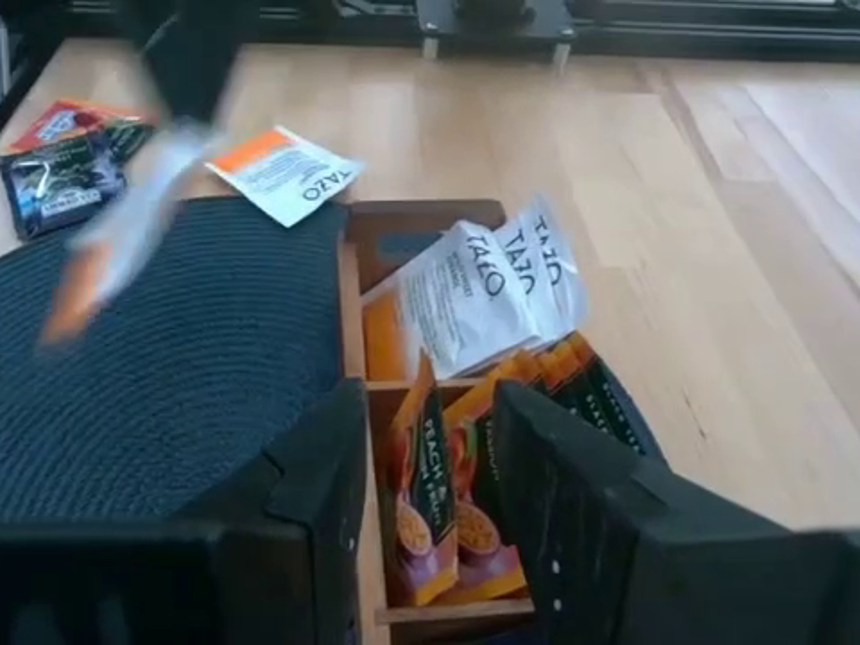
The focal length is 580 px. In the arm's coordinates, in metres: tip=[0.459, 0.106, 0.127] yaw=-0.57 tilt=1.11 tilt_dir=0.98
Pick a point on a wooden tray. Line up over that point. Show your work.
Wooden tray: pixel (396, 226)
Spot straight below the gripper: (403, 585)
Gap right in the picture ≈ 0.000 m
Gap up in the picture ≈ 0.148 m
Picture right, in the arm's axes = (cos(yaw), sin(yaw)) = (cos(-0.57), sin(-0.57)) = (0.842, -0.540)
Picture up, in the arm's axes = (-sin(yaw), cos(yaw)) = (0.540, 0.842)
Move = gap right * picture right + gap up * picture up = 0.000 * (0.842, -0.540) + 0.148 * (0.540, 0.842) = (0.080, 0.125) m
Target = tip + move = (0.459, 0.106) + (0.080, 0.125) = (0.539, 0.231) m
Length of the move = sqrt(0.080^2 + 0.125^2) = 0.148 m
Already lined up (within 0.02 m)? 0.148 >= 0.02, so no
